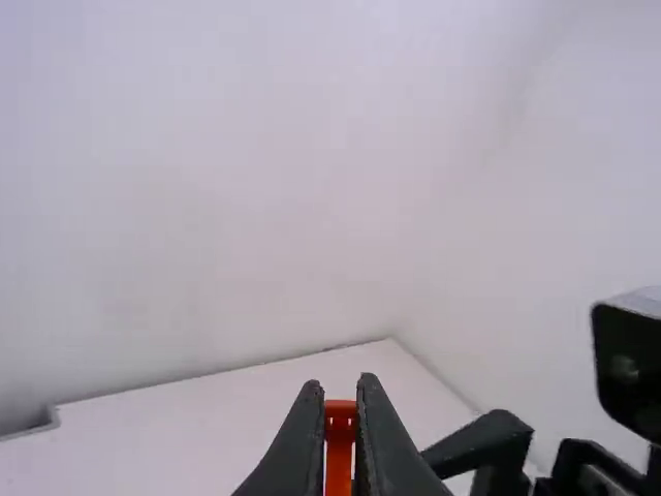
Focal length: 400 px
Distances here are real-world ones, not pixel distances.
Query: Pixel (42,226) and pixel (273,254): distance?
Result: roughly 30.3 centimeters
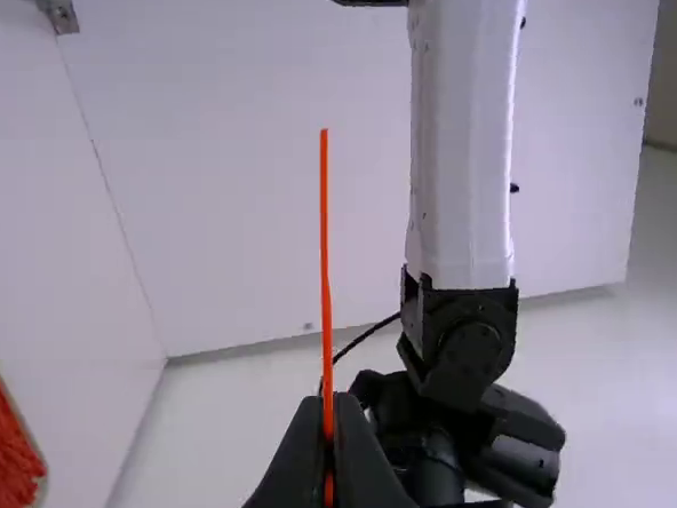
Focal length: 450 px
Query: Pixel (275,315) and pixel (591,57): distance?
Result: roughly 74.3 centimeters
